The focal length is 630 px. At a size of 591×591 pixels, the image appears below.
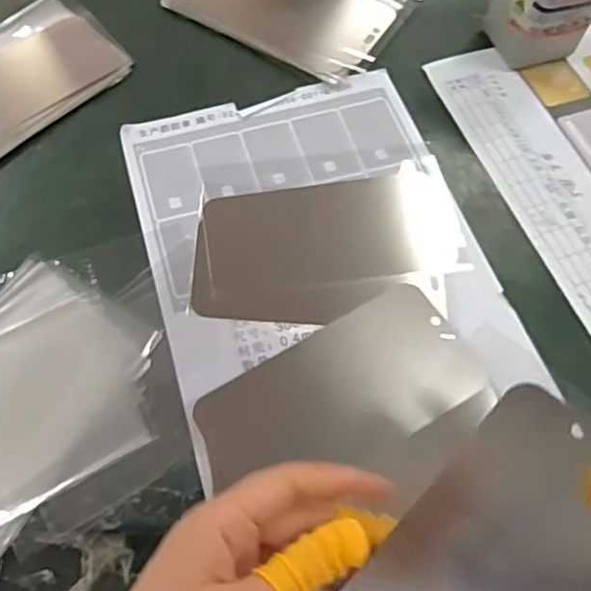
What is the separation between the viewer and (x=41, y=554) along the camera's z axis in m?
0.339

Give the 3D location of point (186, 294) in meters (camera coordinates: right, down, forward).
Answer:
(-0.072, -0.002, 0.396)

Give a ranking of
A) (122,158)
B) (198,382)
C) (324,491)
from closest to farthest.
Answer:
(324,491) < (198,382) < (122,158)

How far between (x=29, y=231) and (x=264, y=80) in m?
0.210

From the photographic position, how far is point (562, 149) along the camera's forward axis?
0.468 m

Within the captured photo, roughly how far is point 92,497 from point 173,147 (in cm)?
23.8

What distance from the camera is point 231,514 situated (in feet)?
0.921

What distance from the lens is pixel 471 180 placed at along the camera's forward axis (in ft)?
1.470

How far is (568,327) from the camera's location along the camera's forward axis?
417 millimetres

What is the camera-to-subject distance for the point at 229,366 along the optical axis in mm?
383

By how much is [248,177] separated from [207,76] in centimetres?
9.8

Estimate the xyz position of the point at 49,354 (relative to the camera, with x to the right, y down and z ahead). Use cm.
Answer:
(-15.4, 3.7, 37.5)

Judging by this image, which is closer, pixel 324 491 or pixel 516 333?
pixel 324 491

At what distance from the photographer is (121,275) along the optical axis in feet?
1.301

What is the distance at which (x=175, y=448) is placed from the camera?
0.361m

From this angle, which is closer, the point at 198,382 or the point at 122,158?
the point at 198,382

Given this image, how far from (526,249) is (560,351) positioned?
2.64 inches

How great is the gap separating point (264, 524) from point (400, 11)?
1.304ft

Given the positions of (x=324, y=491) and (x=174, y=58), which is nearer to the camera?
(x=324, y=491)

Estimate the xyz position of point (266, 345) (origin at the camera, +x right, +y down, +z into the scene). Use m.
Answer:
(-0.021, 0.029, 0.391)

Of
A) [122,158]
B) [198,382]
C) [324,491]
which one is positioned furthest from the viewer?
[122,158]

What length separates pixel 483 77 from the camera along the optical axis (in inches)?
19.26

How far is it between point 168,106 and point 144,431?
237 millimetres
